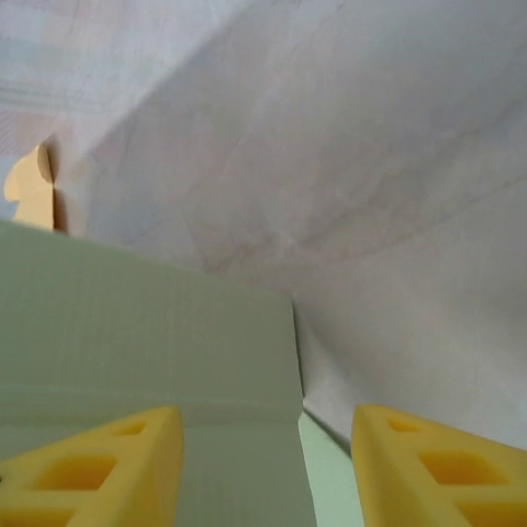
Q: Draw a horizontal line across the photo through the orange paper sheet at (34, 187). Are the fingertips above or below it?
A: Below
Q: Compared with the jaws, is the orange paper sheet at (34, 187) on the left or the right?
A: Left
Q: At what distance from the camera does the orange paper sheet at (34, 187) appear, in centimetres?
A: Approx. 43.7 centimeters
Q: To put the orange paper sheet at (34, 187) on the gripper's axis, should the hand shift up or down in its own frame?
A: Down
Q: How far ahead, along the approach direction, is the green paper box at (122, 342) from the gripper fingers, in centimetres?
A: Approx. 2.6 centimeters
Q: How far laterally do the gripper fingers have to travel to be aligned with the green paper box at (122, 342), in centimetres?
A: 3.8 centimeters to the left
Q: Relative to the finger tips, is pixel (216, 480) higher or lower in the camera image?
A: Lower
